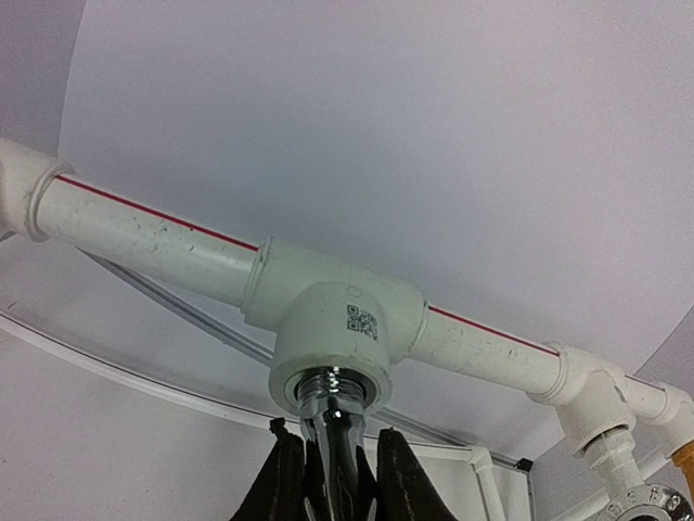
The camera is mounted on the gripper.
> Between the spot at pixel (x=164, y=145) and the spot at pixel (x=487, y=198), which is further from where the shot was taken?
The farther one is the spot at pixel (x=164, y=145).
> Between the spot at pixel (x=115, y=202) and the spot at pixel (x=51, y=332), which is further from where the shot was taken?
The farther one is the spot at pixel (x=51, y=332).
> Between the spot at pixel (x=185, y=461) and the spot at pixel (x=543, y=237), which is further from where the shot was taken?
The farther one is the spot at pixel (x=543, y=237).
